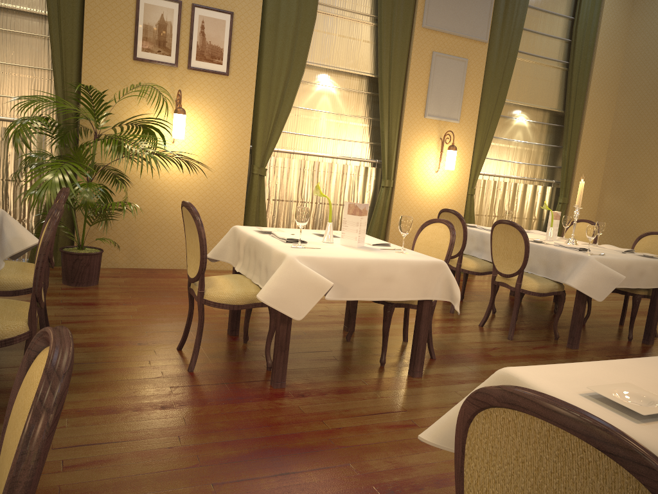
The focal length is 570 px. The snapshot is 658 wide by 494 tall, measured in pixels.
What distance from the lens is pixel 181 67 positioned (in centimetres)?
558

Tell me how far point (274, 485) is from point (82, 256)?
3.25m

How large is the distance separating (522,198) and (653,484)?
7.66 metres

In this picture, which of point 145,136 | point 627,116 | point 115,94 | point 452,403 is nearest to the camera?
point 452,403

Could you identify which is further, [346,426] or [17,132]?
[17,132]

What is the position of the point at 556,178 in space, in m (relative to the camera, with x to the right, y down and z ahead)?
(3.28, -0.99, 8.23)

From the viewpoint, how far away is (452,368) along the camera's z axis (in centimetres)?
378

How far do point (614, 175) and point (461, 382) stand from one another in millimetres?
5909

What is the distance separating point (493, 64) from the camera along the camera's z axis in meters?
7.15

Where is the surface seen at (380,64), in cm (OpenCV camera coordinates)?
(59, -209, 653)

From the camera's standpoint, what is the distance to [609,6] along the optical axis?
7.76 meters

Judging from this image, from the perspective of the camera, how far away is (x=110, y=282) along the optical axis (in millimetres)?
5080

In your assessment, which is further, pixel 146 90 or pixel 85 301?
pixel 146 90

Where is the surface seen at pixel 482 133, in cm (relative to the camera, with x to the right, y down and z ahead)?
(195, -145, 727)

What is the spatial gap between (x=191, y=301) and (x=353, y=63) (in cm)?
399

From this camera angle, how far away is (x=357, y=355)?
3.84m

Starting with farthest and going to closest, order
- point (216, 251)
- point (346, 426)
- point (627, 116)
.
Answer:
point (627, 116) → point (216, 251) → point (346, 426)

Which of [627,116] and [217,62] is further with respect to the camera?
[627,116]

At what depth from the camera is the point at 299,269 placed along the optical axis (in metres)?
2.97

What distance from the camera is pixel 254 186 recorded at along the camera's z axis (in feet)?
20.1

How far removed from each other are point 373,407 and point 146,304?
2261 mm

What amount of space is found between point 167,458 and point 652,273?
4181mm

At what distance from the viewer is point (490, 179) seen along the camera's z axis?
7.73 m
